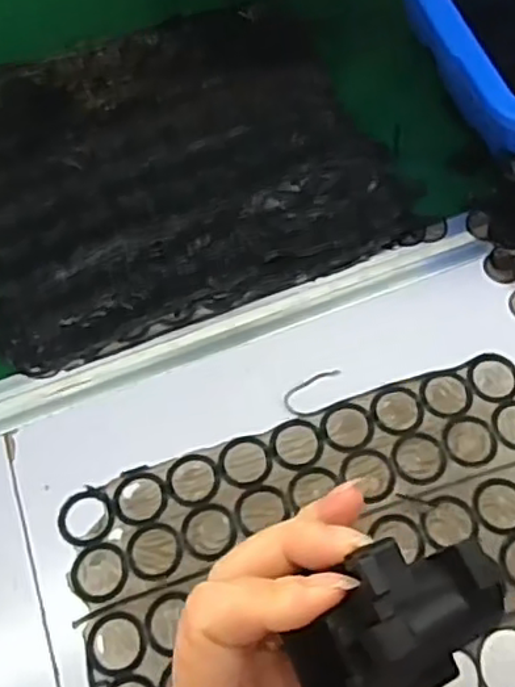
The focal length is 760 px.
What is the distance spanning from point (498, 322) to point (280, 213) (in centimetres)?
17.4

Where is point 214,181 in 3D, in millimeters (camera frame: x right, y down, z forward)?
(-33, -124, 572)

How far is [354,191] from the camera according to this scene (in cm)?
56.5

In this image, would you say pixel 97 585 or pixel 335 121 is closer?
pixel 97 585

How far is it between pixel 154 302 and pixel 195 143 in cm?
14.7

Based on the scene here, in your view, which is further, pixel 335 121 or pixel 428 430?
pixel 335 121

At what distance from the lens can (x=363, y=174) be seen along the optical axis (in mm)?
571

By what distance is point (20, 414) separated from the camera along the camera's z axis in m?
0.491

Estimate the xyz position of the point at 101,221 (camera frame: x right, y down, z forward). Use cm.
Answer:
(-11.6, -9.1, 55.9)

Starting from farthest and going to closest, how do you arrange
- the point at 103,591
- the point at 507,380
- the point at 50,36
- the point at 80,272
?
the point at 50,36 → the point at 80,272 → the point at 507,380 → the point at 103,591

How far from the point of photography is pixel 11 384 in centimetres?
50.5

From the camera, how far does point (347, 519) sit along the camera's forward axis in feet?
0.884

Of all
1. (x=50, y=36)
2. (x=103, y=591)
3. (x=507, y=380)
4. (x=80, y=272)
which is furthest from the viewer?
(x=50, y=36)

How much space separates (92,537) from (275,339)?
0.168 meters

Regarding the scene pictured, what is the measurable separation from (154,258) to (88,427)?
0.132 metres

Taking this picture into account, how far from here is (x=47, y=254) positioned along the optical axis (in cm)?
55.1

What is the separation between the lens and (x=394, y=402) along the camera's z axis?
479mm

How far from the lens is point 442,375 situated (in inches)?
19.09

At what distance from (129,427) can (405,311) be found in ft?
0.644

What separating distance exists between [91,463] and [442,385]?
0.225 meters

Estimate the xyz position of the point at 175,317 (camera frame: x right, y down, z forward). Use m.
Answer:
(-0.057, -0.018, 0.520)

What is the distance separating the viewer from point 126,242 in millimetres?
547
